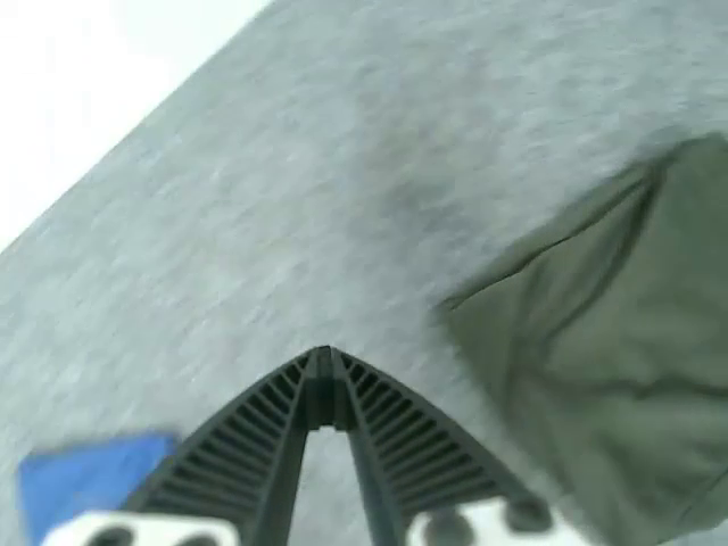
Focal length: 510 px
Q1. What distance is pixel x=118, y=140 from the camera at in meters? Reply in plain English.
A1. Maybe 0.376 metres.

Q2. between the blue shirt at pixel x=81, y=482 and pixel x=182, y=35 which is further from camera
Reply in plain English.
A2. My answer is pixel x=182, y=35.

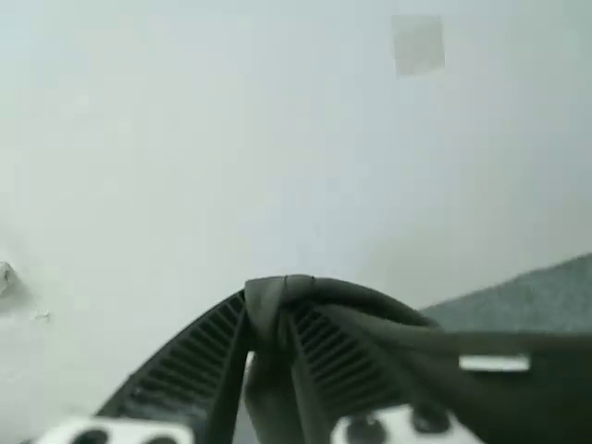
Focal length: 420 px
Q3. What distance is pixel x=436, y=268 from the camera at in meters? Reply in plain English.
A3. Maybe 0.600 metres.

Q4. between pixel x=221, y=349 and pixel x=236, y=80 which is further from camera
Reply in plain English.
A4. My answer is pixel x=236, y=80.

